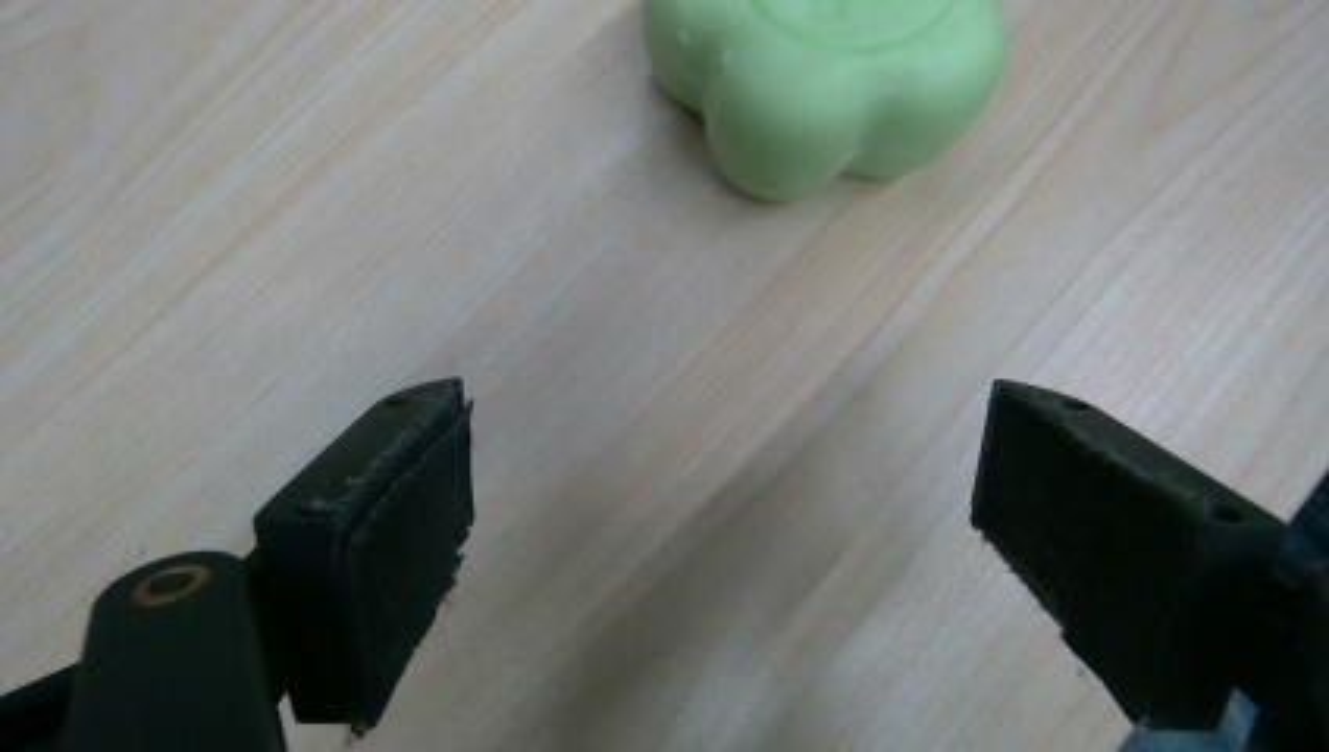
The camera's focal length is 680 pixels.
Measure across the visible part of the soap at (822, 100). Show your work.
Real size ≈ 5.5 cm
Endpoints: (678, 100), (985, 100)
Size in the image = 985 - 678 = 307 px
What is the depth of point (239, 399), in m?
0.132
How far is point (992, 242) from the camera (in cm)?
14.0
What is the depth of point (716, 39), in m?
0.113
